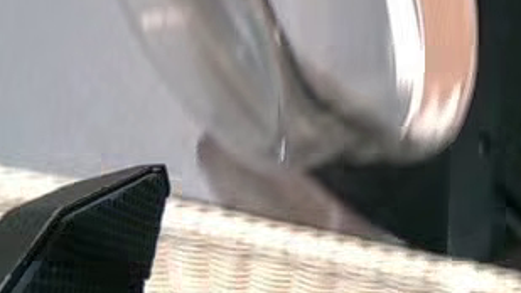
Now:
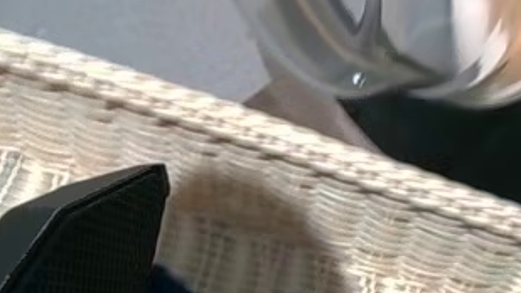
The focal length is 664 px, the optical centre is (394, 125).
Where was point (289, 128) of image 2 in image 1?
[220, 216]
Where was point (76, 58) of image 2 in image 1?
[25, 175]
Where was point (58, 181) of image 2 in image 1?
hidden
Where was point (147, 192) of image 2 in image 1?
on the gripper
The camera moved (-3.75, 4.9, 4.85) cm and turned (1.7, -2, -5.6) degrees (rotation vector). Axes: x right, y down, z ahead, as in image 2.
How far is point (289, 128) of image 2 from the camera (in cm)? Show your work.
Match in image 1: (220, 216)
Lens distortion: small
Without the rotation = (220, 216) rotated by (-1.7, 2, 5.6) degrees = (235, 219)
Parallax in y = 219 - 128 = 91 px
Pixels from centre = 219 - 125 = 94 px
Depth = (focal length × move down - pixels from centre × move ahead) / parallax = (664 × 4.9 - 94 × 4.85) / 91 = (3253.6 - 455.9) / 91 = 2797.7 / 91 = 30.7 cm
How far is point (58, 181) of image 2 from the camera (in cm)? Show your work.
Match in image 1: hidden, so can't triangulate
Depth by eye ≈ 32.2 cm
